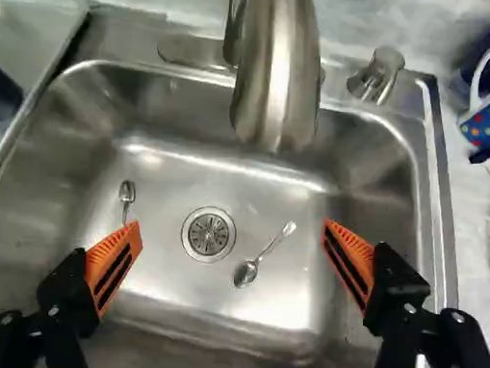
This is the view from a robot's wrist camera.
2.9 in wide hole, the drain located at x=208, y=234 pass or not
Answer yes or no.
No

how far between the faucet located at x=273, y=77 and the tray located at x=50, y=52
A rough figure will do.
Around 16 in

